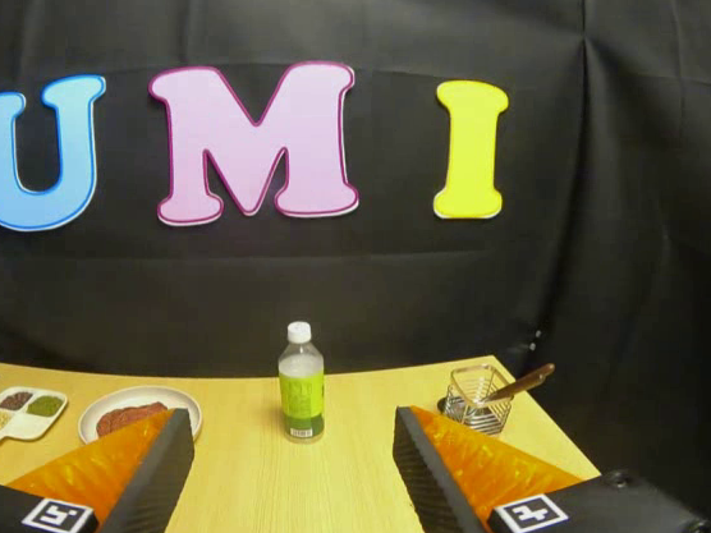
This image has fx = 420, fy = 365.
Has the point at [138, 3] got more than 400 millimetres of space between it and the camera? Yes.
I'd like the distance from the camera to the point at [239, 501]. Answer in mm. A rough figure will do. 436 millimetres.
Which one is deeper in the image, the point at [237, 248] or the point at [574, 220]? The point at [574, 220].
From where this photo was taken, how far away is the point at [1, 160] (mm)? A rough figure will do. 557 millimetres.
